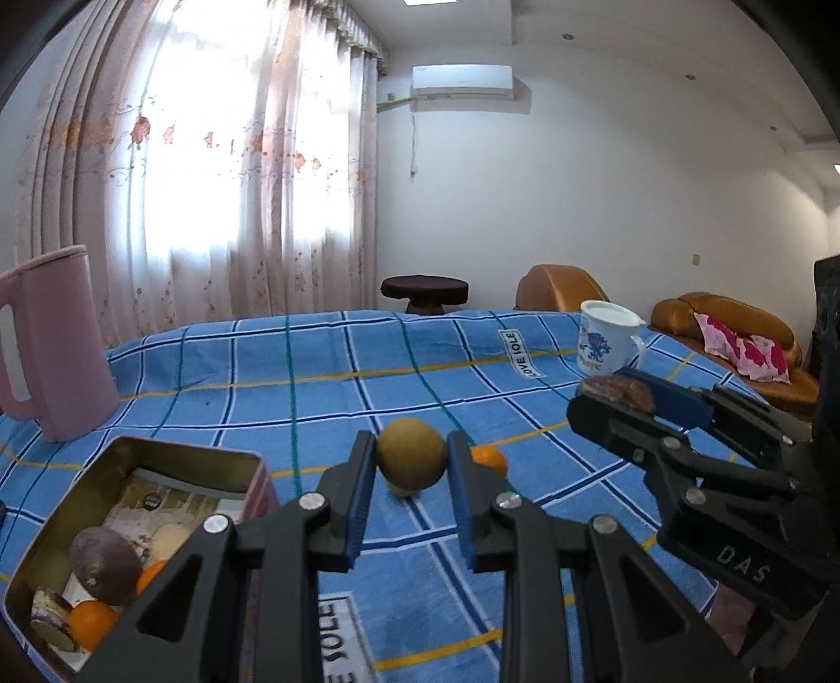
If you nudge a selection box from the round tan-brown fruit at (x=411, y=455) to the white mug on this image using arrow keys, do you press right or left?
Right
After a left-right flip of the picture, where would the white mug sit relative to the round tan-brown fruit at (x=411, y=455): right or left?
Left
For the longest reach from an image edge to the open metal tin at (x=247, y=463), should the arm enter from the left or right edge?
Right
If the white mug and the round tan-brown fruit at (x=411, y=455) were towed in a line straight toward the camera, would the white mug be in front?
No
